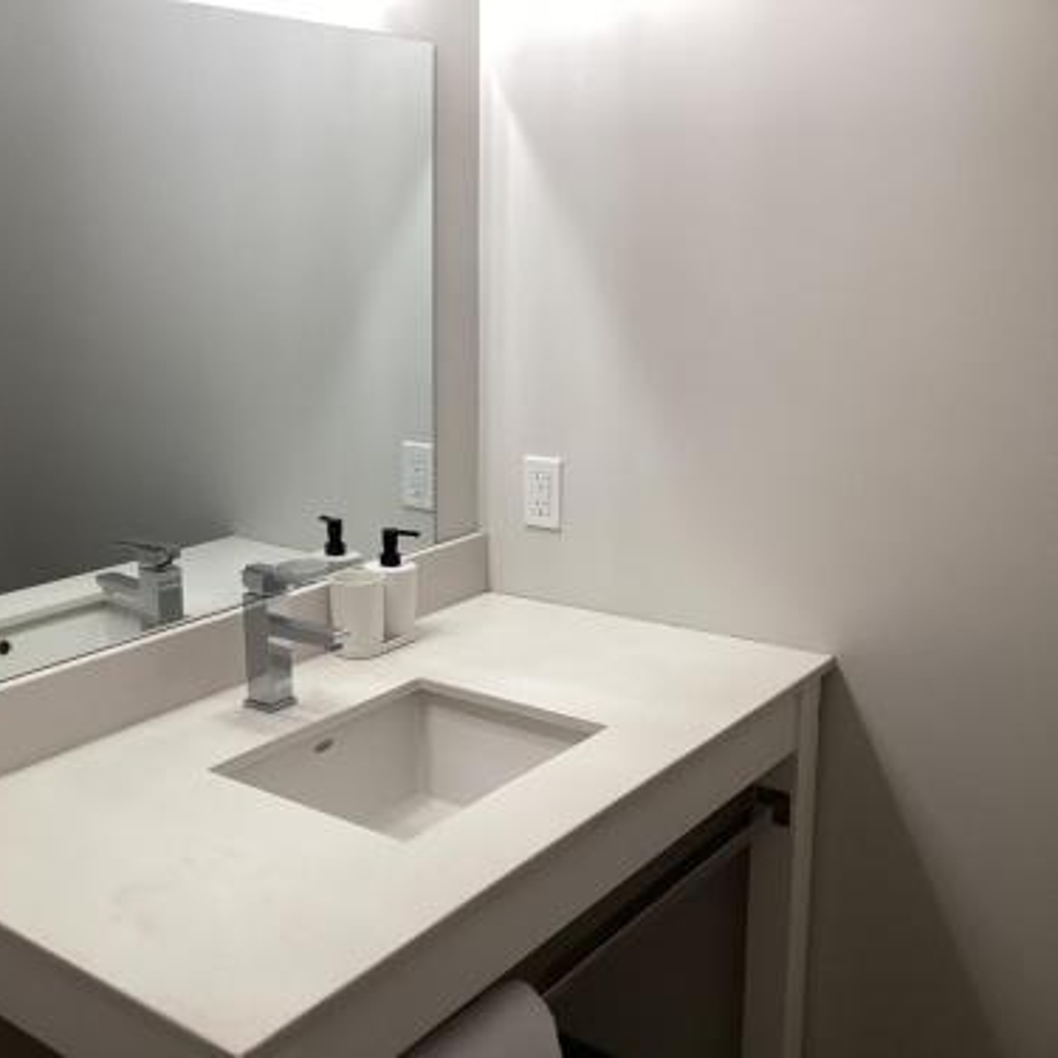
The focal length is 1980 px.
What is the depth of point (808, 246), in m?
2.375
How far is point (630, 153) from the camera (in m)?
2.511
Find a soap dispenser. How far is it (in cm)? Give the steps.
Pixel: (399, 585)
Edges: (393, 529), (402, 636)
Apparent span = sqrt((402 - 393)^2 + (636 - 529)^2) = 107 px
Real span: about 13.8 cm
Distance from the camera = focal length * real span / apparent span = 1980 * 13.8 / 107 = 255.4 cm
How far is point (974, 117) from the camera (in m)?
2.225
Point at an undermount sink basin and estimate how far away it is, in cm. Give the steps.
Pixel: (407, 757)
Edges: (221, 774), (599, 729)
Apparent span = sqrt((599 - 221)^2 + (774 - 729)^2) = 381 px
Real span: about 46.4 cm
Distance from the camera = focal length * real span / apparent span = 1980 * 46.4 / 381 = 241.1 cm
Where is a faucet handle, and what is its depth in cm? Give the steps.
Pixel: (280, 574)
Edges: (244, 579), (325, 568)
Apparent span = sqrt((325 - 244)^2 + (579 - 568)^2) = 82 px
Real span: about 10.0 cm
Distance from the camera = focal length * real span / apparent span = 1980 * 10.0 / 82 = 241.5 cm
